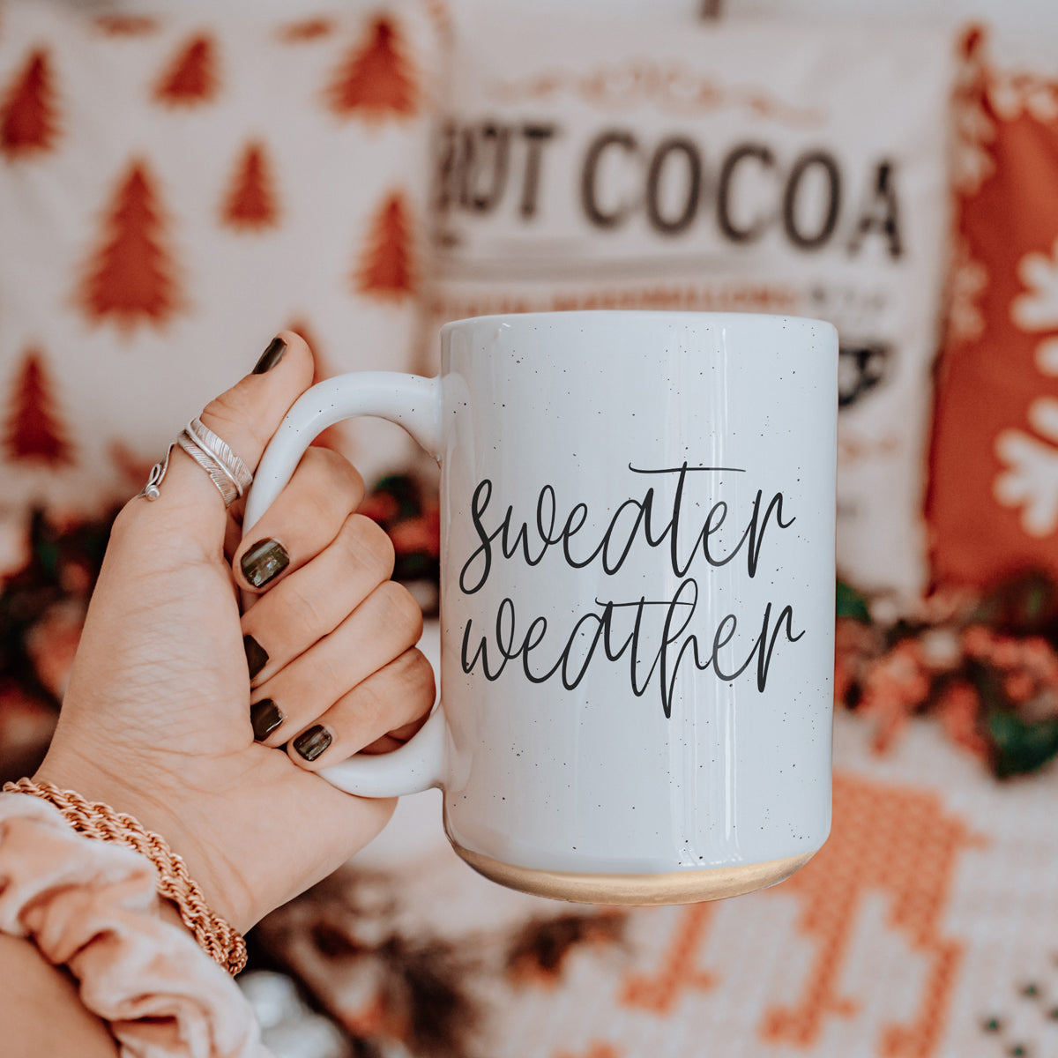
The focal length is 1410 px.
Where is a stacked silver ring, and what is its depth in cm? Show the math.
Pixel: (207, 460)
Endpoints: (154, 464), (249, 469)
Apparent span = sqrt((249 - 154)^2 + (469 - 464)^2) = 95 px
Physical span ≈ 2.2 cm
Depth = focal length * physical span / apparent span = 1410 * 2.2 / 95 = 32.7 cm
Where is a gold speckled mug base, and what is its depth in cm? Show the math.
Pixel: (639, 882)
Endpoints: (451, 845), (800, 867)
Apparent span = sqrt((800 - 451)^2 + (867 - 845)^2) = 350 px
Physical span ≈ 7.3 cm
Depth = focal length * physical span / apparent span = 1410 * 7.3 / 350 = 29.4 cm
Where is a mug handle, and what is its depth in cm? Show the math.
Pixel: (274, 476)
Endpoints: (340, 375), (391, 793)
Apparent span = sqrt((391 - 340)^2 + (793 - 375)^2) = 421 px
Physical span ≈ 9.5 cm
Depth = focal length * physical span / apparent span = 1410 * 9.5 / 421 = 31.8 cm
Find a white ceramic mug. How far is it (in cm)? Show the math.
Pixel: (618, 596)
Endpoints: (592, 312), (647, 900)
Apparent span = sqrt((647 - 592)^2 + (900 - 312)^2) = 591 px
Physical span ≈ 12.1 cm
Depth = focal length * physical span / apparent span = 1410 * 12.1 / 591 = 28.9 cm
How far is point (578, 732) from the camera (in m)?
0.29
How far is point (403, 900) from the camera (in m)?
0.49
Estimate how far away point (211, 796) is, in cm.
34.7
